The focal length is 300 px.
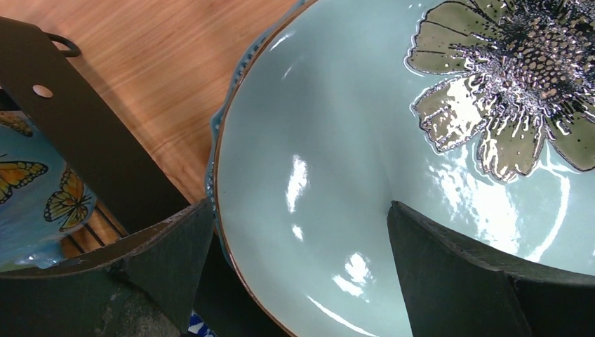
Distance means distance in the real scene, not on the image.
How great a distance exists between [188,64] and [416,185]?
15.4 centimetres

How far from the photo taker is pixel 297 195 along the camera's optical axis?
0.155 m

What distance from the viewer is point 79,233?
0.679 ft

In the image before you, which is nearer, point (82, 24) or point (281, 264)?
point (281, 264)

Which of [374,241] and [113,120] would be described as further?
[113,120]

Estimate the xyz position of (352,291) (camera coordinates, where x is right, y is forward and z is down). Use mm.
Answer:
(27, 165, 65)

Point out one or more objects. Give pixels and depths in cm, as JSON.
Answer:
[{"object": "pale green flower plate", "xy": [393, 140], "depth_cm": 14.4}]

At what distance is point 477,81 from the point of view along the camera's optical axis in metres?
0.130

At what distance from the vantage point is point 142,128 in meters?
0.207

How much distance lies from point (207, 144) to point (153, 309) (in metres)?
0.128

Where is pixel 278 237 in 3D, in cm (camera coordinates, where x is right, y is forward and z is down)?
(-1.3, 16.0, 3.5)

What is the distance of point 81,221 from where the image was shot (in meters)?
0.191

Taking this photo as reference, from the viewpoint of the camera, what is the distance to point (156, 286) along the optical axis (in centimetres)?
9.0

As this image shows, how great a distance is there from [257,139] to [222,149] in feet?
0.057

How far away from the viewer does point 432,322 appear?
99 millimetres

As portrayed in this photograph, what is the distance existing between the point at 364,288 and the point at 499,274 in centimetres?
10.6

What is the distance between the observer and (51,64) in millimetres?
170

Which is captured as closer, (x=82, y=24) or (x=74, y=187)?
(x=74, y=187)
